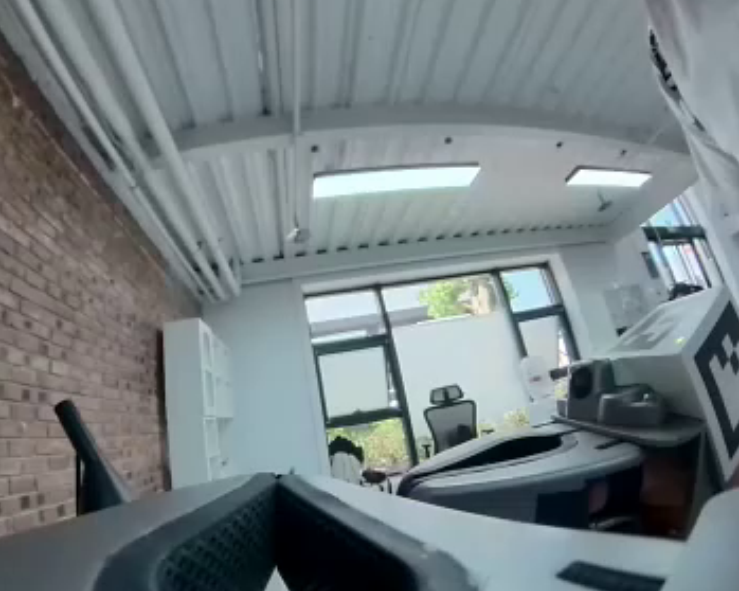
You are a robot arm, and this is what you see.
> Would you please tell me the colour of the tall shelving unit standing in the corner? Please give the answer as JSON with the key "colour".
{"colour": "white"}
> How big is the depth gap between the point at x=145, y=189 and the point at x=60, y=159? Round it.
64 centimeters.
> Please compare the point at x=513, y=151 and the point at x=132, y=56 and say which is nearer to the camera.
The point at x=132, y=56 sits closer.
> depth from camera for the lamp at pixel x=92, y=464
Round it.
Its depth is about 40 centimeters.
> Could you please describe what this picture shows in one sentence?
The picture shows a tilted, wide-angle view of a bright room with a corrugated ceiling, large windows, an office chair and desks, with dark gripper-like parts in the foreground.
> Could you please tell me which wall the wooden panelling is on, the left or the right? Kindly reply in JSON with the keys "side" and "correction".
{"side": "left", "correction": "The wall on the left is made of brick, not wooden panelling."}
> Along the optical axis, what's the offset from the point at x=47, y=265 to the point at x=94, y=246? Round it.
It's 37 centimeters deeper.
